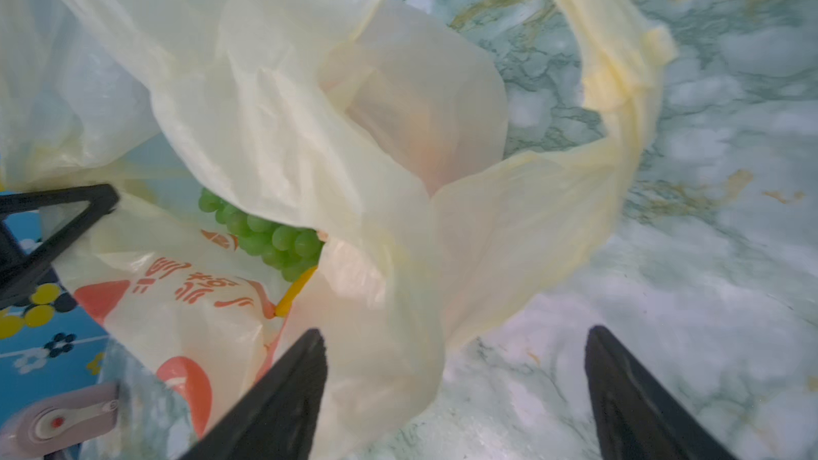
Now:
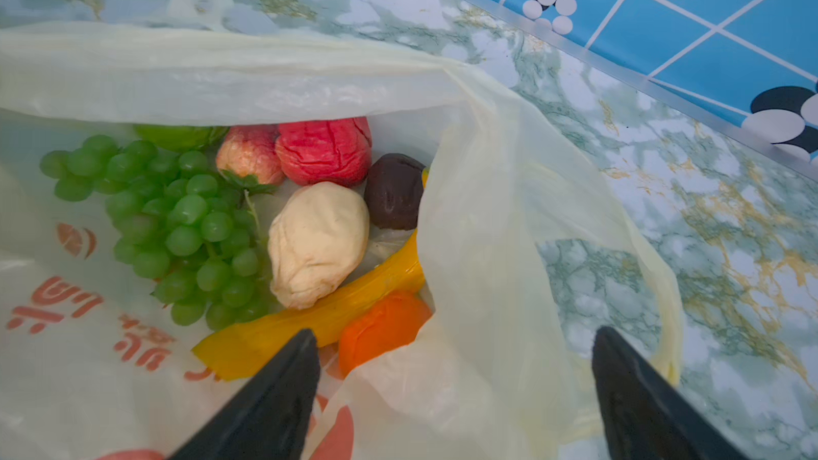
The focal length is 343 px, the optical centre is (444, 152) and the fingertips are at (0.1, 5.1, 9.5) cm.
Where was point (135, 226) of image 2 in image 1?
[233, 222]
